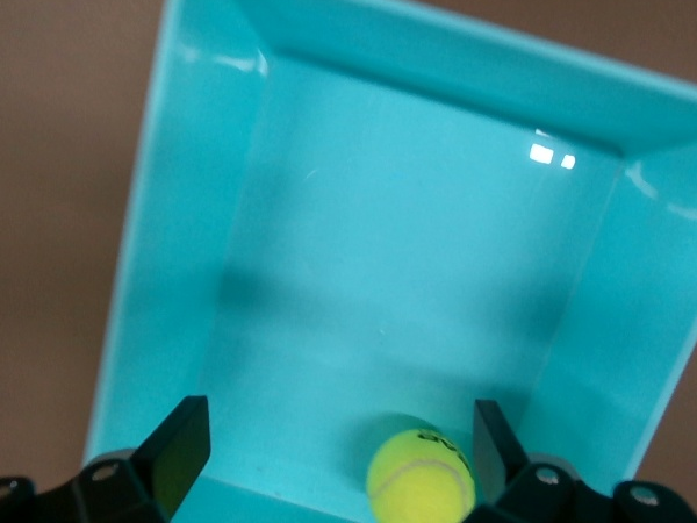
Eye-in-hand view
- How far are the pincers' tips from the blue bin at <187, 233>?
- 0.133m
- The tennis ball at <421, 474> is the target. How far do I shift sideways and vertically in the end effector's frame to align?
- right by 0.036m, then down by 0.071m
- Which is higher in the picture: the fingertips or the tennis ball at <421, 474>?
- the fingertips
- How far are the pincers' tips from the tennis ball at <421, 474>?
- 0.104m
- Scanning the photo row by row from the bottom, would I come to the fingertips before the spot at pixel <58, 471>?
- no
